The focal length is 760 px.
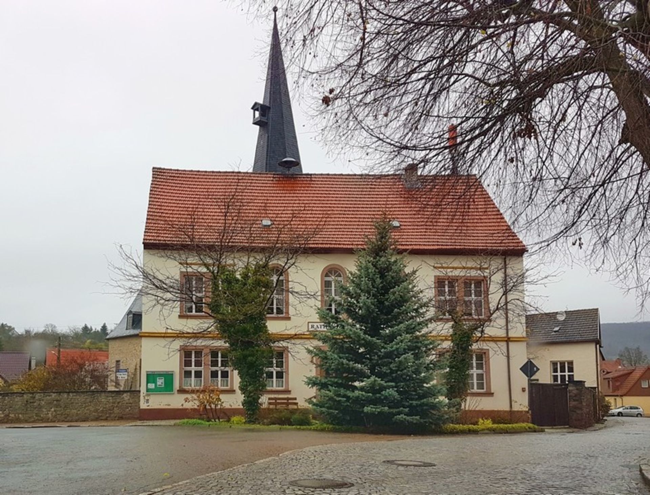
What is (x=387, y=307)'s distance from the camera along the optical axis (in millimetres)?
22062

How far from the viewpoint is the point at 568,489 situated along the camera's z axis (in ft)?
32.3

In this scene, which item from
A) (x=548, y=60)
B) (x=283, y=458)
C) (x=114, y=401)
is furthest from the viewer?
(x=114, y=401)

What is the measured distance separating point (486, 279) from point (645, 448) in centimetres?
1350

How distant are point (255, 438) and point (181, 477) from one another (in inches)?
267

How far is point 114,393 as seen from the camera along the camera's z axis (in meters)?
29.0

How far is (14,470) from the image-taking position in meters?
11.1

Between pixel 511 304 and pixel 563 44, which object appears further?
pixel 511 304

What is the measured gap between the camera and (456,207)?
9516 millimetres

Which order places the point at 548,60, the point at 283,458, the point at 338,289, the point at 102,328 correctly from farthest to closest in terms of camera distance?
1. the point at 102,328
2. the point at 338,289
3. the point at 283,458
4. the point at 548,60

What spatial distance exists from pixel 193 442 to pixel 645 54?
11809 millimetres

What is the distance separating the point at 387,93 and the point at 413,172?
3.24 ft

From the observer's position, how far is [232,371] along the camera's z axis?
2973 centimetres

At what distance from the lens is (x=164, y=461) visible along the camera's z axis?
1202cm

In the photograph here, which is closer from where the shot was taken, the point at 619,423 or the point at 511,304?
the point at 511,304

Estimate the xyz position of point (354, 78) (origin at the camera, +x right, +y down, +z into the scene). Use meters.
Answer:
(0.32, -1.86, 8.40)

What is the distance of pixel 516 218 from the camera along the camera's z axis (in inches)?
368

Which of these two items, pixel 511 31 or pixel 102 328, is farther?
pixel 102 328

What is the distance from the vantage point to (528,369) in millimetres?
28141

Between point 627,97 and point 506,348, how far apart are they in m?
24.1

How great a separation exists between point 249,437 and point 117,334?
30725 millimetres

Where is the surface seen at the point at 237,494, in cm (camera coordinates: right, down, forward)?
(-101, 285, 880)

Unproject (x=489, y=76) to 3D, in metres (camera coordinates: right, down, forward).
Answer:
(1.79, -1.87, 8.34)
